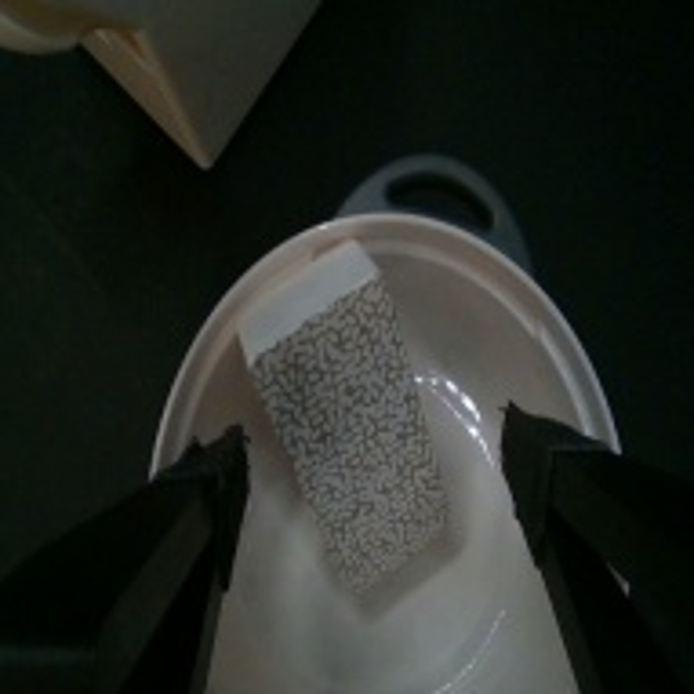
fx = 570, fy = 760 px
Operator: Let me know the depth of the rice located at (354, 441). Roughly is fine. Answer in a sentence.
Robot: Measured from the camera, the rice located at (354, 441) is 0.15 meters away.
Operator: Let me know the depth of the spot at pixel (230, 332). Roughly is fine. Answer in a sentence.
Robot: Measured from the camera, the spot at pixel (230, 332) is 0.14 meters away.
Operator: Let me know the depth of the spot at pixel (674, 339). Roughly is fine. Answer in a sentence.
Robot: Measured from the camera, the spot at pixel (674, 339) is 0.19 meters away.
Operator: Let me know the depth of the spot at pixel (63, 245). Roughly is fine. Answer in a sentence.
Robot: Measured from the camera, the spot at pixel (63, 245) is 0.21 meters away.
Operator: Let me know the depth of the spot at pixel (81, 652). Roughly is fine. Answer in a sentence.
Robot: Measured from the camera, the spot at pixel (81, 652) is 0.07 meters away.
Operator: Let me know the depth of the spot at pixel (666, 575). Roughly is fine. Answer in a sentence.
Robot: Measured from the camera, the spot at pixel (666, 575) is 0.08 meters away.
